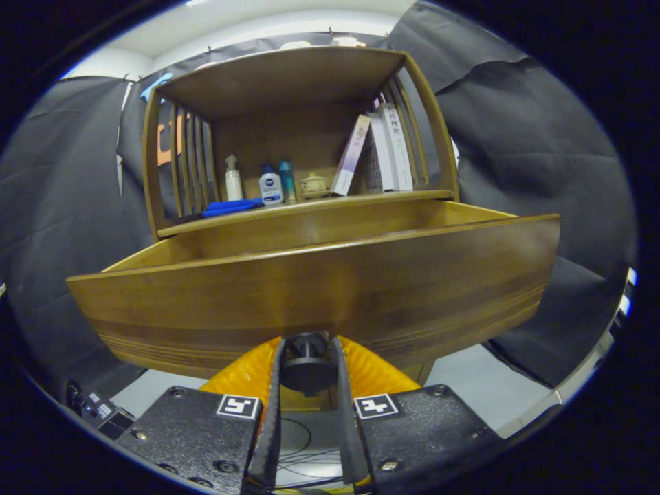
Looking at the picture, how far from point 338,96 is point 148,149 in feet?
1.86

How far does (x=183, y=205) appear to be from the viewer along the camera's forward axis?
0.41 meters

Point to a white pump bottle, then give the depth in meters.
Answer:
(232, 179), 0.584 meters

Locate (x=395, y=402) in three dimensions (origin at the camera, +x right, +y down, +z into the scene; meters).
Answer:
(0.026, 0.064, 0.058)

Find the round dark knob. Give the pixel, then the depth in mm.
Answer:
(307, 363), 100 mm

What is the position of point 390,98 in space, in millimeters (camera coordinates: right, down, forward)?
(171, -453, 439)

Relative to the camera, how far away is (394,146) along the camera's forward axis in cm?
45.9

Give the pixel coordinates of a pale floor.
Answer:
(471, 385)

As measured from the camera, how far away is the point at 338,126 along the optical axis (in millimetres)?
619

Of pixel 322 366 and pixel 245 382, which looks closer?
pixel 245 382

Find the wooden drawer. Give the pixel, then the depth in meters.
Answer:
(314, 288), 0.133 meters

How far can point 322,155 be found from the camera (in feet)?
2.09

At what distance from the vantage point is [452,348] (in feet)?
0.54

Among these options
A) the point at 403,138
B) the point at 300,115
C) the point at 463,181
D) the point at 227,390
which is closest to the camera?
the point at 227,390

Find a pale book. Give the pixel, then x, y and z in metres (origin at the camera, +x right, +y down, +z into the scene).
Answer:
[351, 155], at (0.054, -0.243, 0.471)

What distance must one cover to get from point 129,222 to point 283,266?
1.25m

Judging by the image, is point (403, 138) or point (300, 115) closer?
point (403, 138)

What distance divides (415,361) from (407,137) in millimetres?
515

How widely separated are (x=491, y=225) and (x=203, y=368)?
0.27 m

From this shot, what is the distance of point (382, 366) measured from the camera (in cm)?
9.6

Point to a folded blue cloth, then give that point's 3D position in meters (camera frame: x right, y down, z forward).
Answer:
[232, 206], at (-0.240, -0.118, 0.506)

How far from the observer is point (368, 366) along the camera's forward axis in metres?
0.10

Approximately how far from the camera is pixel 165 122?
0.71m
